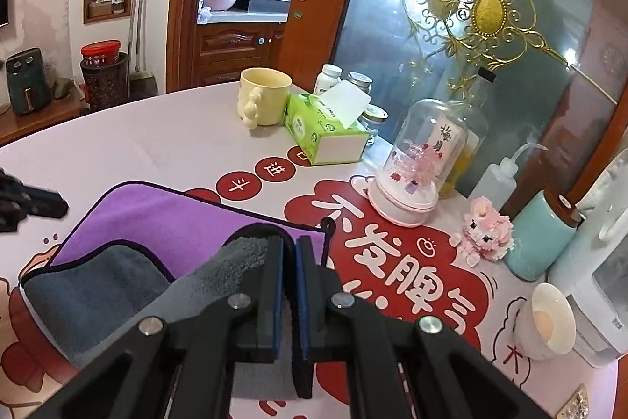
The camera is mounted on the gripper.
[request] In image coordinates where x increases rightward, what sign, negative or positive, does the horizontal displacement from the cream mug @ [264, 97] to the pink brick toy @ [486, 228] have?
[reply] positive
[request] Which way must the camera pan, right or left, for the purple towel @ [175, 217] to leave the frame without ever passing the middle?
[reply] right
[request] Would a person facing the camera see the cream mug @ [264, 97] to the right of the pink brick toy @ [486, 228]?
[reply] yes
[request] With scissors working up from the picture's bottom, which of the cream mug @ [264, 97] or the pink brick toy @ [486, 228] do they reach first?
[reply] the pink brick toy
